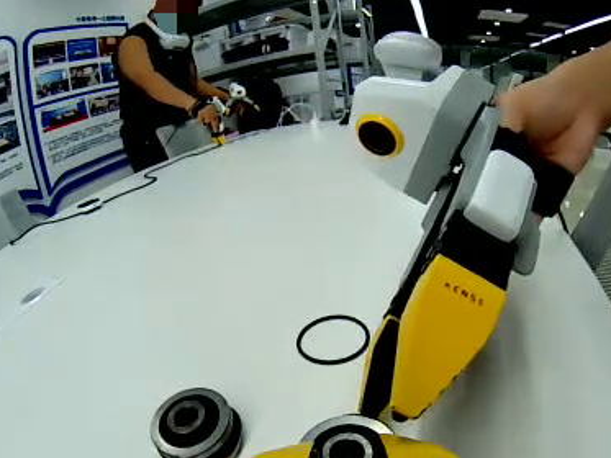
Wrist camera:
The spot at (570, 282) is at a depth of 20.7 centimeters.
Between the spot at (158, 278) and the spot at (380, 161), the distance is 24.1 centimeters.
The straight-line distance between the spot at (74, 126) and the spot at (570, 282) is 253.1 centimeters.
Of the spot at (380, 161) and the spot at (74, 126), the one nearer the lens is the spot at (380, 161).
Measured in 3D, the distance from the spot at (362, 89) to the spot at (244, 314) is 16.7 centimeters.
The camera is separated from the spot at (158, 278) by 31.7 centimeters.
